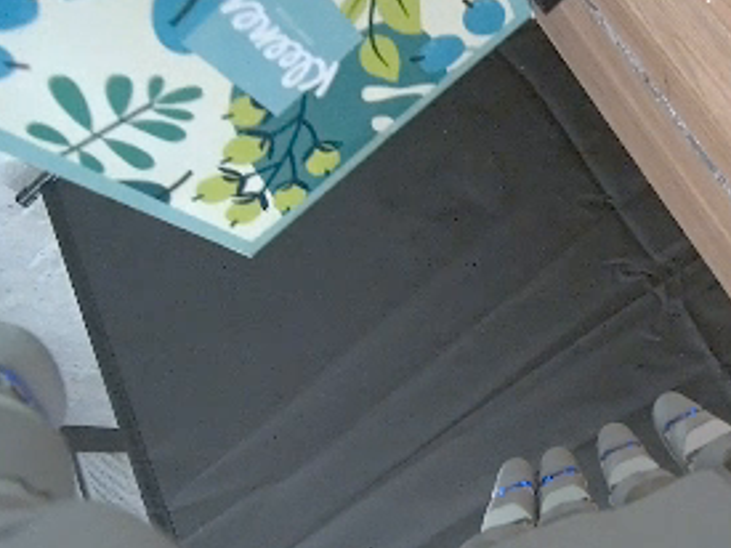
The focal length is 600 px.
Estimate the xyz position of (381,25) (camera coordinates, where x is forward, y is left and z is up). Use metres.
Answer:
(0.186, -0.007, 0.064)

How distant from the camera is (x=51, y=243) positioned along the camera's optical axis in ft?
4.57

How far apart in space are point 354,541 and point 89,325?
1.917 ft

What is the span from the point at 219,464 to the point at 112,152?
31.57 inches

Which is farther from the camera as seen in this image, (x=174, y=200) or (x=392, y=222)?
(x=392, y=222)

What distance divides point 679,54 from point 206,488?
0.82 meters

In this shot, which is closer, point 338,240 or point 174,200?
point 174,200

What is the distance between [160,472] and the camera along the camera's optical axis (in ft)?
3.23

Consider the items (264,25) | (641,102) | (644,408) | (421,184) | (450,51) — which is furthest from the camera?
(421,184)

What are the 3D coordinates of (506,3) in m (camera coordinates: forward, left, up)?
(0.194, -0.045, 0.077)

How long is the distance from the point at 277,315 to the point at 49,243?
651 mm

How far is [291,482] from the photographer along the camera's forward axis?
858 mm

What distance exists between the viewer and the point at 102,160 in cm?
19.2

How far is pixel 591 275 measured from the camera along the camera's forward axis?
700 millimetres

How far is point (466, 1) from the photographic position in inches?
7.44

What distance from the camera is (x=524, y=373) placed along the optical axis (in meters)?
0.71

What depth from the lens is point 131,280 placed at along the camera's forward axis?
110.8 cm

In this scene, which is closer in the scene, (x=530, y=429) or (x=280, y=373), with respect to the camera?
(x=530, y=429)

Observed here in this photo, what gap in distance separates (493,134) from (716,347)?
0.40 m

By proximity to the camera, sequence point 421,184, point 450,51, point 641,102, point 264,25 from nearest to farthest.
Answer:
point 264,25, point 450,51, point 641,102, point 421,184

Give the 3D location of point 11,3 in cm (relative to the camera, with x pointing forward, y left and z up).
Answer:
(15.7, 6.7, 4.8)

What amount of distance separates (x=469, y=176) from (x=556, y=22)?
21.3 cm

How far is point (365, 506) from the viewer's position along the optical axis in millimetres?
787
